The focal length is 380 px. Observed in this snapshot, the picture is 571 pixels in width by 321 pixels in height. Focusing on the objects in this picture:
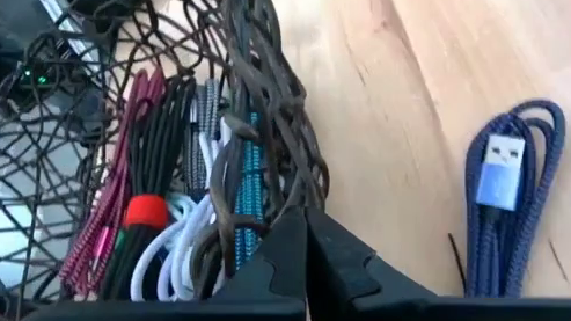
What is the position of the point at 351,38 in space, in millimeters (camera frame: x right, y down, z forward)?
(42, -78, 240)

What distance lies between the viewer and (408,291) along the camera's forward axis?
0.202 ft

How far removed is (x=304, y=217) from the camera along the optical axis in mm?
97

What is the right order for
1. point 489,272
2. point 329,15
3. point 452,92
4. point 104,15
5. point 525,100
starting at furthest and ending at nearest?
point 104,15
point 329,15
point 452,92
point 525,100
point 489,272

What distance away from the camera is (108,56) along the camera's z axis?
47.2cm

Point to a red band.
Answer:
[148,214]

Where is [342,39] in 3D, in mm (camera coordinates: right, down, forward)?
(37, -78, 245)

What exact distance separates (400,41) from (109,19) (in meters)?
0.41

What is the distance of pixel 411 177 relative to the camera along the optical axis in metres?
0.18

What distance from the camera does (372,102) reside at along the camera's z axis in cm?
21.4

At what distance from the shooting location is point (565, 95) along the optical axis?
0.520 feet

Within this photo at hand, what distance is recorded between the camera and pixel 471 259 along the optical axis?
15.0 cm

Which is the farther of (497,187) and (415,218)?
(415,218)

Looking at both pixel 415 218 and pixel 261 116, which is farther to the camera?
pixel 415 218

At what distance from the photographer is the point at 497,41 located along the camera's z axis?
7.24 inches

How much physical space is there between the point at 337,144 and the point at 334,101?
0.03 m

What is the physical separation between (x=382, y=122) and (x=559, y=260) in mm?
99
